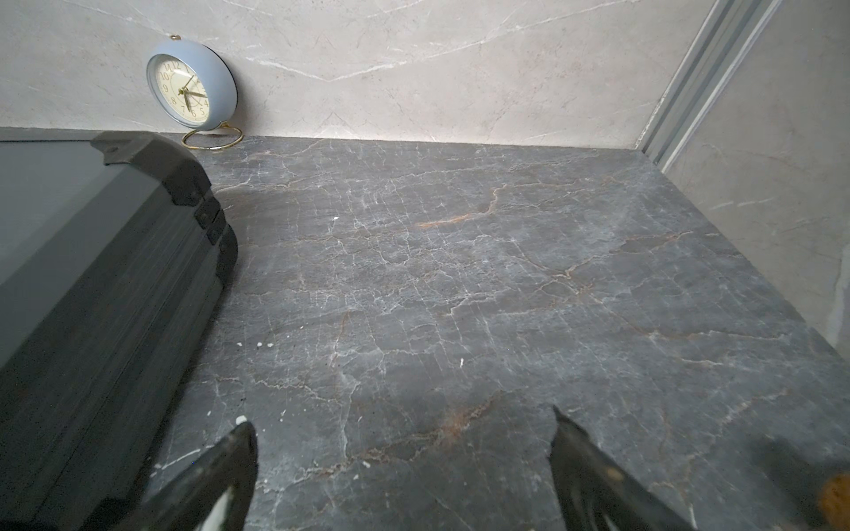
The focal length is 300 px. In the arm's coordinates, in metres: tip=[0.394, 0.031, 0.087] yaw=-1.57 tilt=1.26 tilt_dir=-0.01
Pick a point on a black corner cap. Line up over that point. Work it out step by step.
Black corner cap: at (143, 150)
Where the gripper would land: (408, 492)
Error right in the image ≈ -0.152 m
Error up in the image ≈ 0.128 m
Image right, in the arm's axes = (cos(yaw), sin(yaw)) = (cos(-1.57), sin(-1.57)) = (0.001, -1.000)
Image up, in the arm's axes = (-sin(yaw), cos(yaw)) = (1.000, 0.001)
Move = error right × image right + error up × image up = -0.152 × (0.001, -1.000) + 0.128 × (1.000, 0.001) = (0.128, 0.152) m
Goal = tip + move = (0.394, 0.031) + (0.128, 0.152) = (0.522, 0.183) m
Length of the move = √(0.128² + 0.152²) = 0.199 m
Lined up already (within 0.02 m)? 0.199 ≥ 0.02, so no
